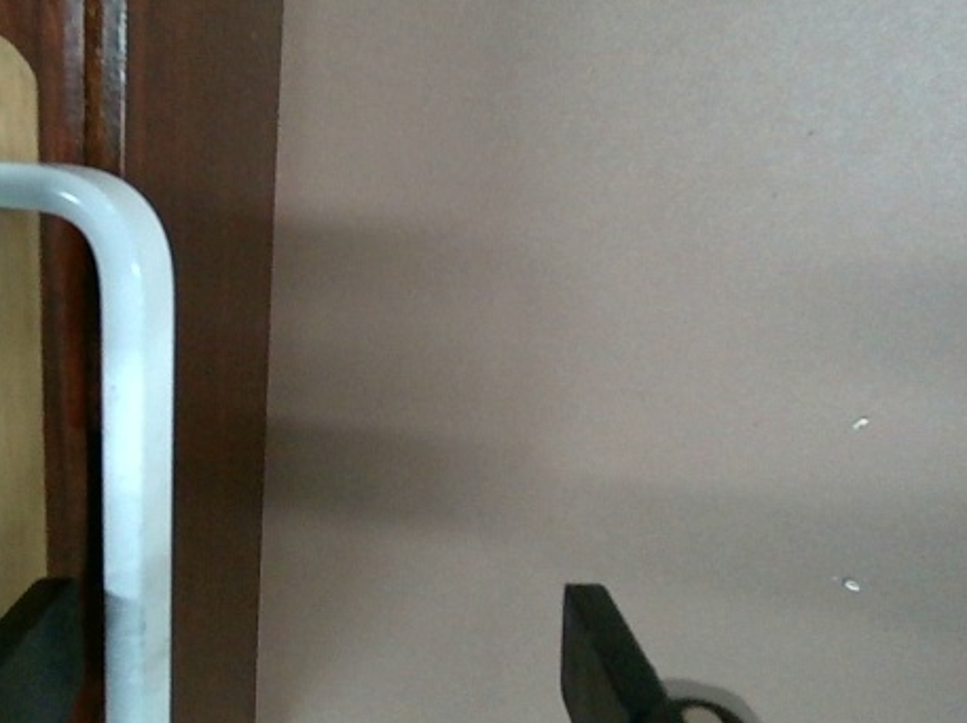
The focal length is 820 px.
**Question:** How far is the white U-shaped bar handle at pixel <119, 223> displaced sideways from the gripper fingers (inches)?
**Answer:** Estimate: 1.2 inches to the left.

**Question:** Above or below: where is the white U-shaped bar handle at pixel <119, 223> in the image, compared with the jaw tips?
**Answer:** The white U-shaped bar handle at pixel <119, 223> appears above the jaw tips in the image.

